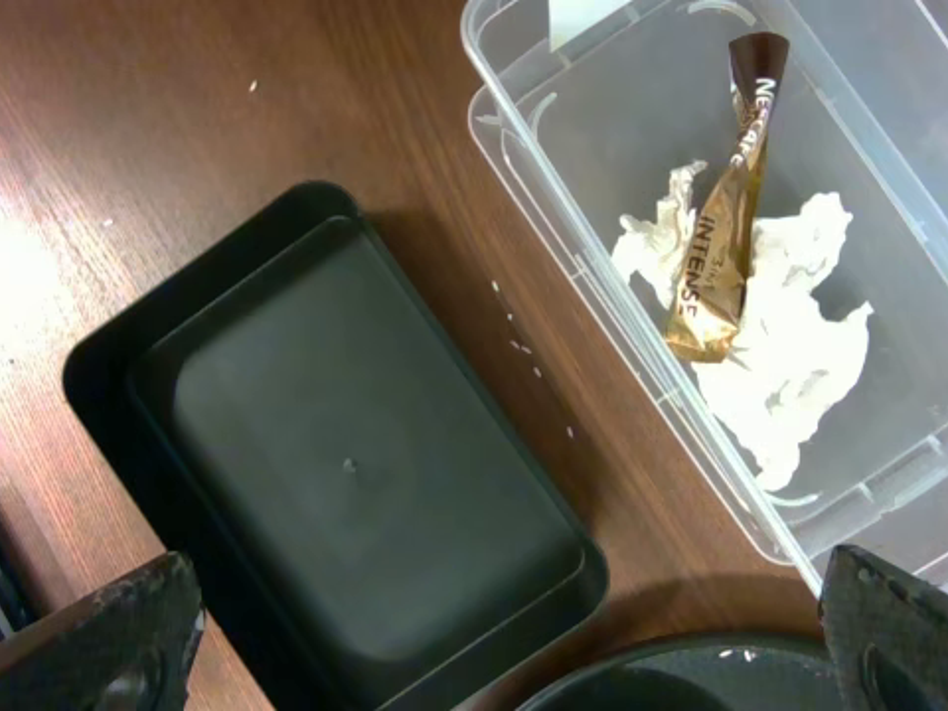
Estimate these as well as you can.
To move the white tissue at (789, 372) toward the middle of the image, do I slide it right or left?
(A) right
(B) left
B
Which direction in the camera image, right or left, would you advise sending the gripper so it ends up farther from the white tissue at (789, 372)?
(A) right
(B) left
B
